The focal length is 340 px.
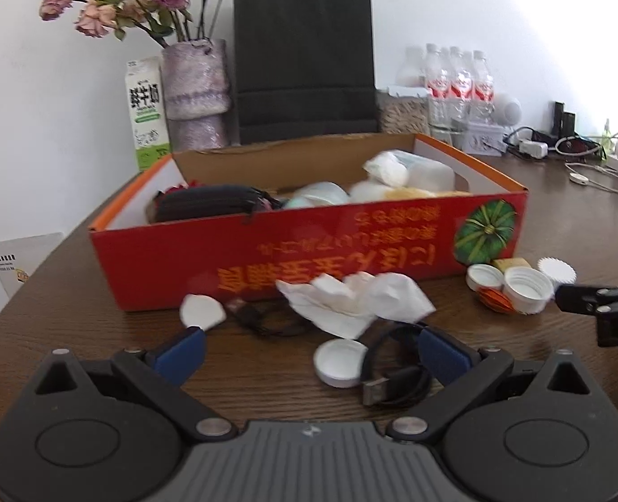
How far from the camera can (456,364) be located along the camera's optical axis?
0.100 meters

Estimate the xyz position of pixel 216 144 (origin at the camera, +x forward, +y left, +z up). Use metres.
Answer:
(0.603, 0.178, 0.202)

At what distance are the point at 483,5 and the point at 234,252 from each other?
80.9 centimetres

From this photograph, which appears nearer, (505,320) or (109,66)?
(505,320)

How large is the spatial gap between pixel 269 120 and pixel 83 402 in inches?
22.90

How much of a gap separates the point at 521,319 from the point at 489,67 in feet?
2.305

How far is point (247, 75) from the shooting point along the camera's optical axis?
531 millimetres

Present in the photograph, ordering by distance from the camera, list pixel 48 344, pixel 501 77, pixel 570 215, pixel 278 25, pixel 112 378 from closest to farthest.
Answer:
pixel 112 378 < pixel 48 344 < pixel 570 215 < pixel 278 25 < pixel 501 77

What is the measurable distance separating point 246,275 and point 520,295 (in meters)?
0.187

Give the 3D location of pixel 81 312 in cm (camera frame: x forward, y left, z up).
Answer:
(23.2, 19.2, -5.3)

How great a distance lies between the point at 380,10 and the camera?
56.4 cm

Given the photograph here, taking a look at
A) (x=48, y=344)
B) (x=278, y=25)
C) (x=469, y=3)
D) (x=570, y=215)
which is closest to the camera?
(x=48, y=344)

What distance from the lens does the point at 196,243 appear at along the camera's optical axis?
7.91 inches

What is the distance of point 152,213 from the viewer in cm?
29.3

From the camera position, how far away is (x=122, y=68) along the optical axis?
580mm

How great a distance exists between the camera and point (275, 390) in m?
0.171

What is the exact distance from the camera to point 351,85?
546 millimetres

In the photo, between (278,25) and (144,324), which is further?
(278,25)

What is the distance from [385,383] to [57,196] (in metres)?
0.927

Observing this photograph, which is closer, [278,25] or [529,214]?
[529,214]

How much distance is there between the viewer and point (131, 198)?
0.260 metres

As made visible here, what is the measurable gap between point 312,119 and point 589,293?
53.1 cm

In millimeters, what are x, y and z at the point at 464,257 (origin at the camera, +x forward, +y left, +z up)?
(237, -118, -5)
